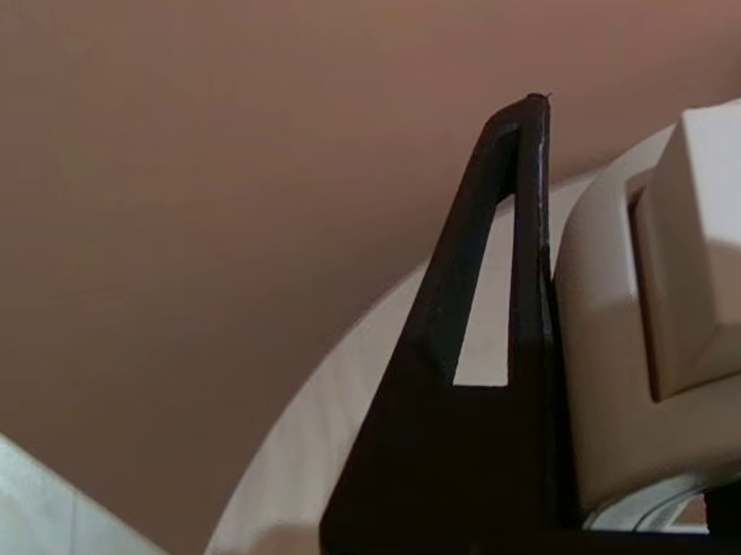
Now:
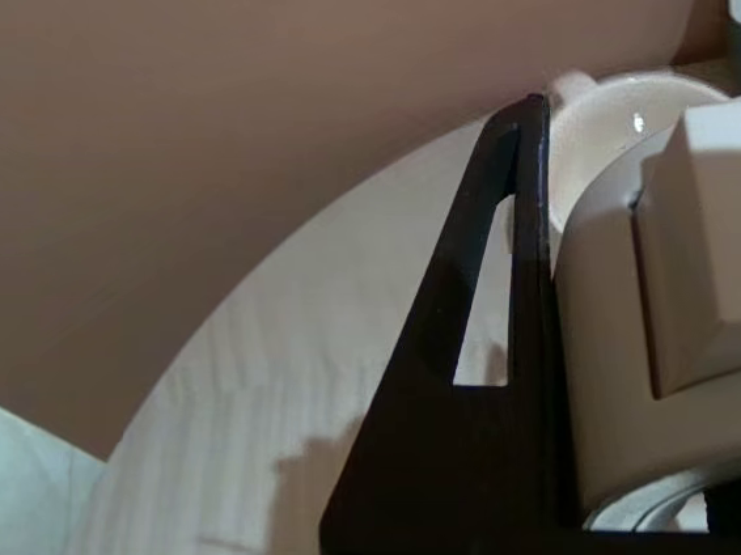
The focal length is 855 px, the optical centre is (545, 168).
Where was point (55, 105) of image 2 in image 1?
[178, 173]
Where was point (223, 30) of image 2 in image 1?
[340, 105]
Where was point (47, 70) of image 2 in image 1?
[179, 140]
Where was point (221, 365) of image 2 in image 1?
[330, 420]
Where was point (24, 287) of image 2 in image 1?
[107, 350]
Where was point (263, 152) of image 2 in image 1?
[354, 219]
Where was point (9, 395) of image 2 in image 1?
[65, 463]
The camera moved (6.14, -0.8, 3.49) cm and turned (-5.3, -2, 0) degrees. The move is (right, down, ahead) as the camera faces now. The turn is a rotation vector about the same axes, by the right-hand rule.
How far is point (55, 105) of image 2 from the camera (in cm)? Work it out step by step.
Same point in image 1: (178, 173)
Lens distortion: small
Without the rotation = (178, 173) rotated by (5.3, 2, 0) degrees = (212, 94)
Shift in x = 212 - 55 = 157 px
Pixels from centre = 212 - 545 = -333 px
Depth = (focal length × move right - pixels from centre × move ahead) / shift = (855 × 6.14 - (-333) × 3.49) / 157 = (5249.7 - (-1162.17)) / 157 = 6411.87 / 157 = 40.8 cm
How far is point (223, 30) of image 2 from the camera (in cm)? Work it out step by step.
Same point in image 1: (340, 105)
Lens distortion: small
Without the rotation = (340, 105) rotated by (5.3, 2, 0) degrees = (369, 26)
Shift in x = 369 - 223 = 146 px
Pixels from centre = 369 - 545 = -176 px
Depth = (focal length × move right - pixels from centre × move ahead) / shift = (855 × 6.14 - (-176) × 3.49) / 146 = (5249.7 - (-614.24)) / 146 = 5863.94 / 146 = 40.2 cm
